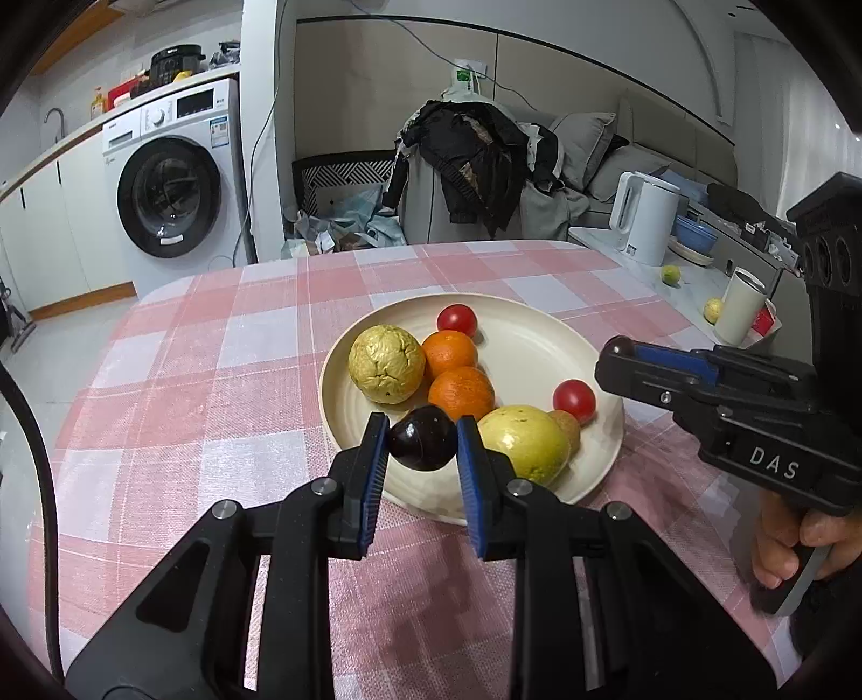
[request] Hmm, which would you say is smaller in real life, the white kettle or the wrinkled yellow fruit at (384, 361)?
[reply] wrinkled yellow fruit
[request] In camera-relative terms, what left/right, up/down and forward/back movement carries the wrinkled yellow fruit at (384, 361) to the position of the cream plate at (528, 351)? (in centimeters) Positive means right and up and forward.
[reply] (+10.6, +0.2, +7.1)
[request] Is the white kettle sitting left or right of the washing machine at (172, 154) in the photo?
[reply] right
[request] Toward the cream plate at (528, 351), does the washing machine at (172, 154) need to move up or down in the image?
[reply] down
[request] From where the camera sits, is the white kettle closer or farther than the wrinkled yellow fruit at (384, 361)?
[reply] farther
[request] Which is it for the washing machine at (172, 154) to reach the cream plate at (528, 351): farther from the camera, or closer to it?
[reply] closer
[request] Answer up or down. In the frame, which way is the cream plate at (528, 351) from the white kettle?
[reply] down
